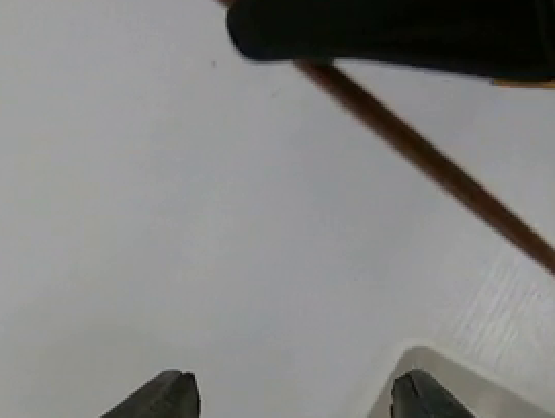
Q1. What depth would a depth sensor at the camera report for point (437, 25)? Give it in cm. No need to be exact. Tell me briefly.
A1. 16 centimeters from the camera.

Q2. What depth would a depth sensor at the camera report for point (33, 50)? Give it in cm. No need to be exact. Tell me briefly.
A2. 58 centimeters from the camera.

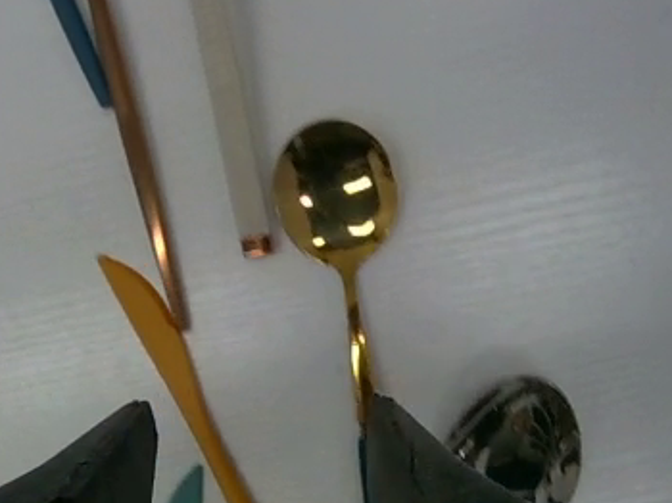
Q3. What depth would a depth sensor at the camera report for point (586, 248)? Give it in cm. No need to be exact. Tell me briefly.
A3. 25 centimeters from the camera.

Q4. What depth would a depth sensor at the camera report for point (325, 215)? Give it in cm. No need to be exact. Tell me briefly.
A4. 24 centimeters from the camera.

